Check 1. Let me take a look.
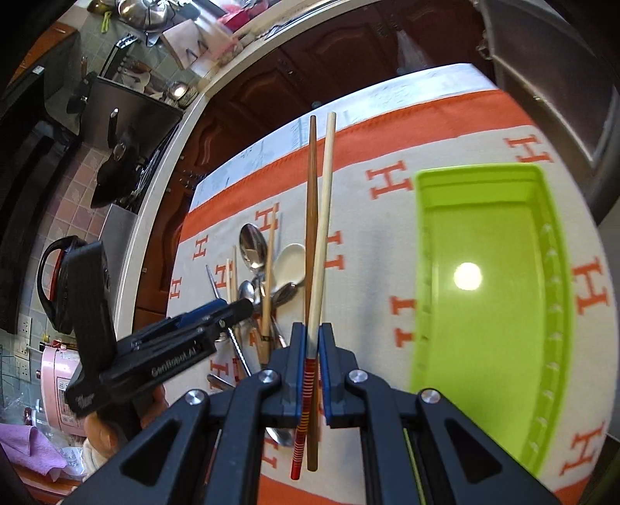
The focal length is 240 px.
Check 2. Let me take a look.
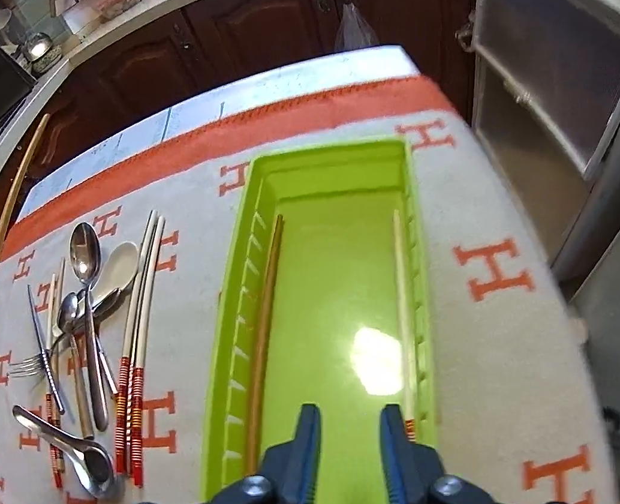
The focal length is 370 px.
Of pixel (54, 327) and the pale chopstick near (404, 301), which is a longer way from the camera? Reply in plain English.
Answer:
Pixel (54, 327) is deeper.
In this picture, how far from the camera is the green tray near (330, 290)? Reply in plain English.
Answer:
24.8 centimeters from the camera.
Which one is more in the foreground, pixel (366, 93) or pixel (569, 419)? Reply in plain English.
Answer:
Looks like pixel (569, 419).
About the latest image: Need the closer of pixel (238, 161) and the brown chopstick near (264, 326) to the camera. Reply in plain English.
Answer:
The brown chopstick near (264, 326), by the look of it.
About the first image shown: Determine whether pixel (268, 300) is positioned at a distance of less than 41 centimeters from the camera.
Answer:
yes
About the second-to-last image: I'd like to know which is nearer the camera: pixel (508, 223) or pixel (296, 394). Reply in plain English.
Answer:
That would be pixel (296, 394).
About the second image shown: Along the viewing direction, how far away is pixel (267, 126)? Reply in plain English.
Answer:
It's roughly 38.2 centimeters from the lens.
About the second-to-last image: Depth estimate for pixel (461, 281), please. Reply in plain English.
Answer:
Pixel (461, 281) sits about 16.5 centimeters away.
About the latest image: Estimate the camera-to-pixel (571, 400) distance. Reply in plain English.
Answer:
16.5 centimeters or so.
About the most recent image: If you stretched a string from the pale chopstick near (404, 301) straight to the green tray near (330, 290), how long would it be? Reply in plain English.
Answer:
It comes to 5.1 centimeters.
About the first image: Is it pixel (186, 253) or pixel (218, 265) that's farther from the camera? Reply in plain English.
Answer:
Pixel (186, 253).
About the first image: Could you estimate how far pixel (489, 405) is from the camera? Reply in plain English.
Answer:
About 12.0 centimeters.
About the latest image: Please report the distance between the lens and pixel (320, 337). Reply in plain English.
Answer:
About 23.0 centimeters.
